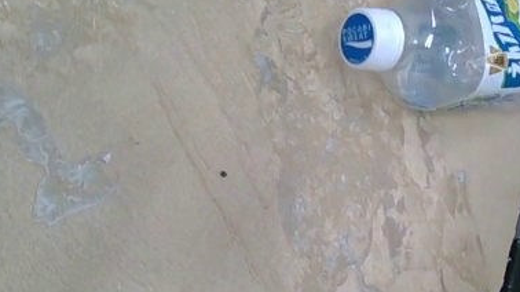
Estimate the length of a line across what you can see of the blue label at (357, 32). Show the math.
Actual size ≈ 2.5 cm
Edge pixels: (357, 13), (357, 64)
Size in pixels = 64 − 13 = 51 px
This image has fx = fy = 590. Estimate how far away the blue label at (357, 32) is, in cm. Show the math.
Depth = focal length × actual size / size in pixels = 590 × 2.5 / 51 = 28.9 cm
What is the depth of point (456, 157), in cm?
37.7
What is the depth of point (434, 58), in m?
0.307
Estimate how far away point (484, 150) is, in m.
0.398
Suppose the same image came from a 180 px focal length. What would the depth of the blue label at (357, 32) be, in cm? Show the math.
Depth = focal length × actual size / size in pixels = 180 × 2.5 / 51 = 8.8 cm
